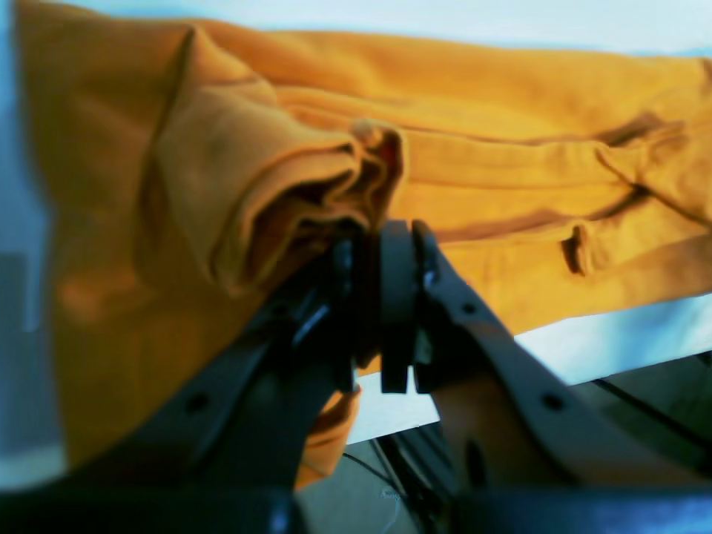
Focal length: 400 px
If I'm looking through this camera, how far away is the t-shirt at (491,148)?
The t-shirt at (491,148) sits about 0.201 m away.
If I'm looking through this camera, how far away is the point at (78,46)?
The point at (78,46) sits about 0.140 m away.
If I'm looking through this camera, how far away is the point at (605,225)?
The point at (605,225) sits about 0.241 m away.
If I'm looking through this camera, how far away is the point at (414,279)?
The point at (414,279) sits about 0.095 m away.
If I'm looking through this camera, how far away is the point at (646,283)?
The point at (646,283) sits about 0.285 m away.
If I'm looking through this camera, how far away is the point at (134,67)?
The point at (134,67) sits about 0.142 m away.
